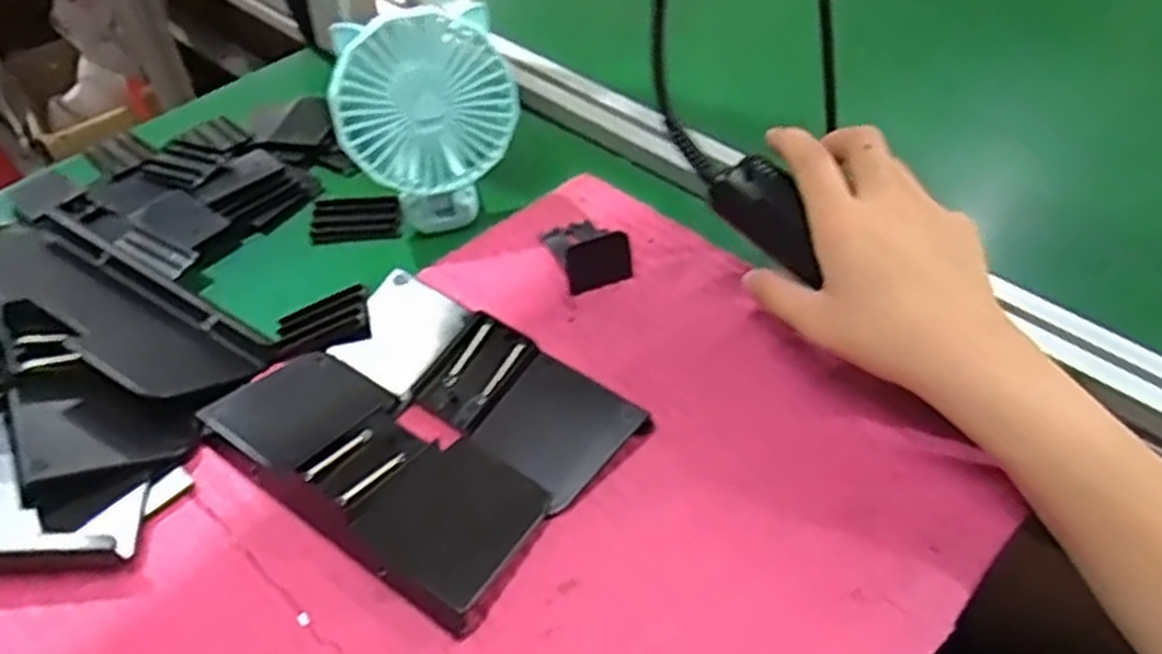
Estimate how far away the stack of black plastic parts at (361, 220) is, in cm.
54.7
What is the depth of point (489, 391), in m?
0.427
